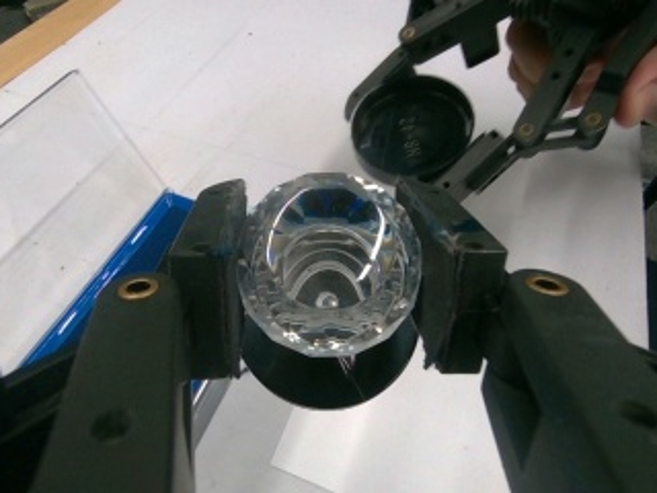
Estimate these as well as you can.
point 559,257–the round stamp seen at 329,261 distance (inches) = 8.5
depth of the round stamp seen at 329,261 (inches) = 3.9
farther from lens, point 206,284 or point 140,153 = point 140,153
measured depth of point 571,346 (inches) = 2.6
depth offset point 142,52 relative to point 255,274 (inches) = 12.1
